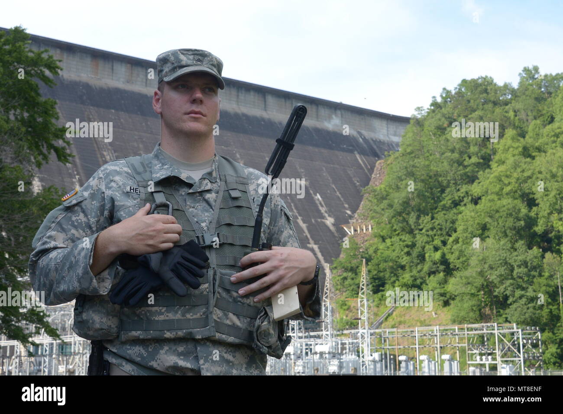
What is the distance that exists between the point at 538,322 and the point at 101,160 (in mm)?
25008

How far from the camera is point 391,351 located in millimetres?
41844

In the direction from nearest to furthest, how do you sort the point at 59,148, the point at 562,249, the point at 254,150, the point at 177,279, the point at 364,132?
1. the point at 177,279
2. the point at 59,148
3. the point at 562,249
4. the point at 254,150
5. the point at 364,132

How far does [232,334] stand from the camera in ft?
9.05

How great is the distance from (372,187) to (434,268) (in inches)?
357

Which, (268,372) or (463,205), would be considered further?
(463,205)

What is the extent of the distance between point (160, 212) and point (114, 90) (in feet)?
165

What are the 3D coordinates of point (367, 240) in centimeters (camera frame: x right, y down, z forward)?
(558, 220, 4906)

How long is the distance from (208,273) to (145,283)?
0.82 ft

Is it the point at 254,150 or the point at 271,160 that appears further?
the point at 254,150

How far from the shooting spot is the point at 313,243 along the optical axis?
4788 cm

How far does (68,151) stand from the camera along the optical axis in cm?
4116

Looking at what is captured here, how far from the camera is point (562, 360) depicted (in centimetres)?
3306

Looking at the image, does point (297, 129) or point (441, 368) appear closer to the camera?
point (297, 129)

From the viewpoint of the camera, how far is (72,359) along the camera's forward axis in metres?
29.4

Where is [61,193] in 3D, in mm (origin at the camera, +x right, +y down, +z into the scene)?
(-6749, -419, 23328)

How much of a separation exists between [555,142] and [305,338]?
1687 cm

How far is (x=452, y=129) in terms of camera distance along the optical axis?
44375 millimetres

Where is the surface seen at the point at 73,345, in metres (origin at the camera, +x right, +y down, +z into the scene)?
(-8.14, 5.44, 29.77)

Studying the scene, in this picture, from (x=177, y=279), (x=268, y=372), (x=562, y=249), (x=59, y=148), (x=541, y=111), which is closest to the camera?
(x=177, y=279)

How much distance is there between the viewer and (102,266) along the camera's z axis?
2625mm

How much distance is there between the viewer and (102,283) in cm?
265

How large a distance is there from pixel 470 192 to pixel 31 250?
3002 cm
